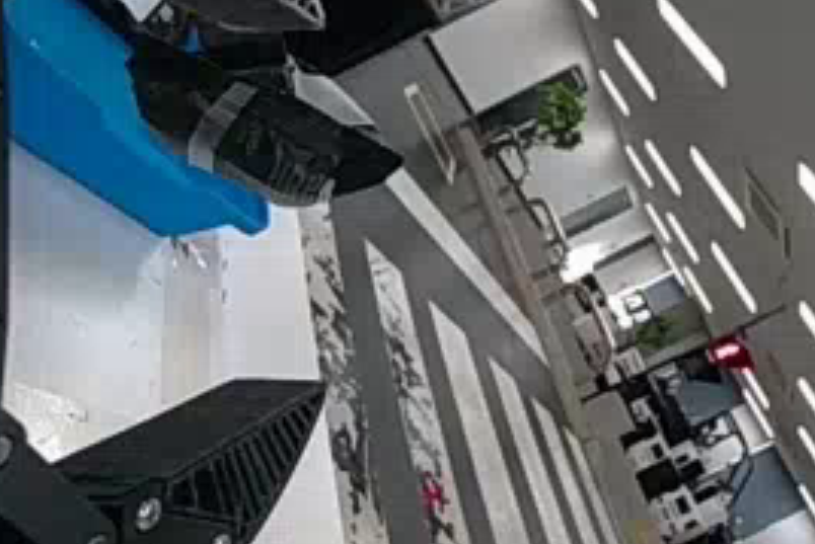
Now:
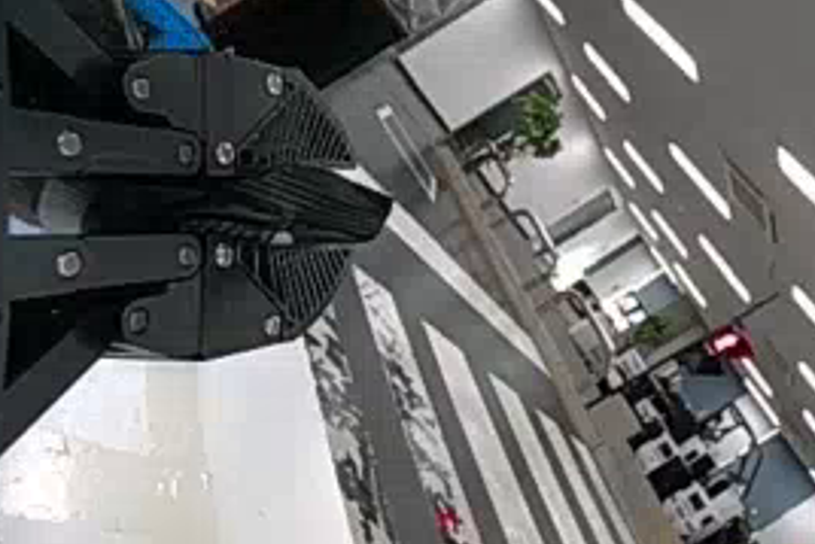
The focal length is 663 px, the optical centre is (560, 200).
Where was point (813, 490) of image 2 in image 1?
[800, 506]
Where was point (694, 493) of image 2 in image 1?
[681, 497]
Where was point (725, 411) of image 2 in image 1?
[720, 419]
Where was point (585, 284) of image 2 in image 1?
[593, 278]
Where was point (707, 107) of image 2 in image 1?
[731, 115]
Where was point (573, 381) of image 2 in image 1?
[571, 374]
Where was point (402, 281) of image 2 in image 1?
[411, 256]
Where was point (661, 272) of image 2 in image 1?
[670, 273]
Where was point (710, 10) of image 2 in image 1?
[744, 19]
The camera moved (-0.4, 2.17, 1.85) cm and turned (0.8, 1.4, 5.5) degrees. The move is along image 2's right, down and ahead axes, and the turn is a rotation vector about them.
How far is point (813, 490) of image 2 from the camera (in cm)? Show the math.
Match in image 1: (800, 506)
Lens distortion: small
Corrected for the turn = (800, 506) rotated by (-0.8, -1.4, -5.5) degrees = (812, 491)
Parallax in x = 812 - 813 = -1 px, too small to triangulate
Estimated depth: about 966.5 cm
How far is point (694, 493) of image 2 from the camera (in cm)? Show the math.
Match in image 1: (681, 497)
Lens distortion: small
Corrected for the turn = (681, 497) rotated by (-0.8, -1.4, -5.5) degrees = (693, 495)
Parallax in y = 495 - 493 = 2 px, too small to triangulate
Estimated depth: about 873.1 cm
